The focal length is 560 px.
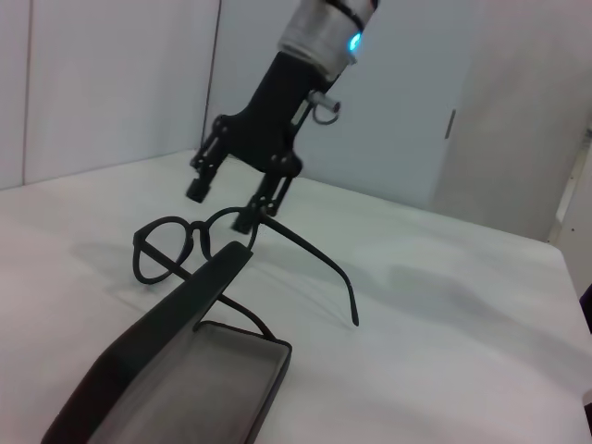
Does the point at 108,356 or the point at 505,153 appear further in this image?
the point at 505,153

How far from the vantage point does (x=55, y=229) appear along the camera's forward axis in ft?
1.700

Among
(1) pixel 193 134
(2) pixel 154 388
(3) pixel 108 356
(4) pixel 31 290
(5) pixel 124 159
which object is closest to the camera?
(3) pixel 108 356

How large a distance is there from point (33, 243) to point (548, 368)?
0.434m

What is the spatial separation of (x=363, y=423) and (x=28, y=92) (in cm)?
46.2

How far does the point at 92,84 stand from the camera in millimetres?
660

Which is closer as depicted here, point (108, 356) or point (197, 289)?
point (108, 356)

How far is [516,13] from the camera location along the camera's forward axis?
5.044 ft

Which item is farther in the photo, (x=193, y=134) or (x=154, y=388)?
(x=193, y=134)

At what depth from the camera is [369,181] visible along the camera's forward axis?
0.879 metres

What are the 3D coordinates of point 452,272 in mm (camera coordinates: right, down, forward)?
(179, 52, 623)

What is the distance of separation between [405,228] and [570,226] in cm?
113.8

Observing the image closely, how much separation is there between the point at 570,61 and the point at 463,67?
934 millimetres

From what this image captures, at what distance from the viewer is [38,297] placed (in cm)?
40.2

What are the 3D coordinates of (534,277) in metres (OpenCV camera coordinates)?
(0.284, 0.061, 0.662)

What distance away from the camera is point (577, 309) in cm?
58.9

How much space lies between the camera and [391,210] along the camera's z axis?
82.3cm

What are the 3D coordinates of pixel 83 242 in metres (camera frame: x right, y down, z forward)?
(-0.183, 0.016, 0.504)

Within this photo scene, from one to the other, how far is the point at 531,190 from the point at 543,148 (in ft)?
0.400

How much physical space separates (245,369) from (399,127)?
568 mm

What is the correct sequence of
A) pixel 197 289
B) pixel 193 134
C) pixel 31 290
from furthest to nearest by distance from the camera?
pixel 193 134 > pixel 31 290 > pixel 197 289

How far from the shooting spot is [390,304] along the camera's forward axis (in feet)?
1.672

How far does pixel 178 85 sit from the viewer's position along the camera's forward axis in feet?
2.745
